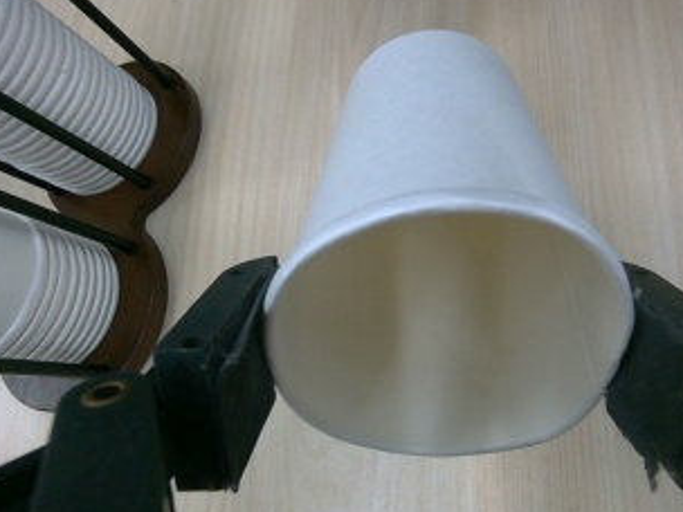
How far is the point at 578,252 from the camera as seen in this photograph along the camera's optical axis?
6.6 centimetres

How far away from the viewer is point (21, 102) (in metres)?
0.227

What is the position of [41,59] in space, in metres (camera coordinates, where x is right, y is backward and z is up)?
(-0.130, -0.227, 0.086)

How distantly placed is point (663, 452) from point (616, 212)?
0.486 feet

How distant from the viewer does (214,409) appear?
6.7cm

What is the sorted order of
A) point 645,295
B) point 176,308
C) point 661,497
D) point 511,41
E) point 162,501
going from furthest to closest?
1. point 176,308
2. point 511,41
3. point 661,497
4. point 645,295
5. point 162,501

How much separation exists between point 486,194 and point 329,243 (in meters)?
0.022

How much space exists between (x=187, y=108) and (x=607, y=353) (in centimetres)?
26.6

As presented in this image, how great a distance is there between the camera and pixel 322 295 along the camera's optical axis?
0.076 meters

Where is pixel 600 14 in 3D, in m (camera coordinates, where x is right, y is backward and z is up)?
(0.123, -0.217, 0.115)

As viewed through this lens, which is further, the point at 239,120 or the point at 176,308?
the point at 239,120

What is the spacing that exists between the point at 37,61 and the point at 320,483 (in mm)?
219

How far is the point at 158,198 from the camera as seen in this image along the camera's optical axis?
0.281 meters

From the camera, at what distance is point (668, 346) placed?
66 millimetres

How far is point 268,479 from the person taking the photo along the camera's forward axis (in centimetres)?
21.6

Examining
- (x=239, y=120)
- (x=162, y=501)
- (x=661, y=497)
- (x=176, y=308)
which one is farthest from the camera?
(x=239, y=120)

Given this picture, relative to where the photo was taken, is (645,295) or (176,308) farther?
(176,308)

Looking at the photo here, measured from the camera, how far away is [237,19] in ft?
1.007

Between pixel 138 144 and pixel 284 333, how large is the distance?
0.770 feet

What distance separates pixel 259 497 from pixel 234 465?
161 millimetres

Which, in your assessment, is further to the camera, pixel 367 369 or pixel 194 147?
pixel 194 147

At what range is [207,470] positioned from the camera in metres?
0.072

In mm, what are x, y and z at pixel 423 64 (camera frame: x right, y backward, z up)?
(17, -98, 39)
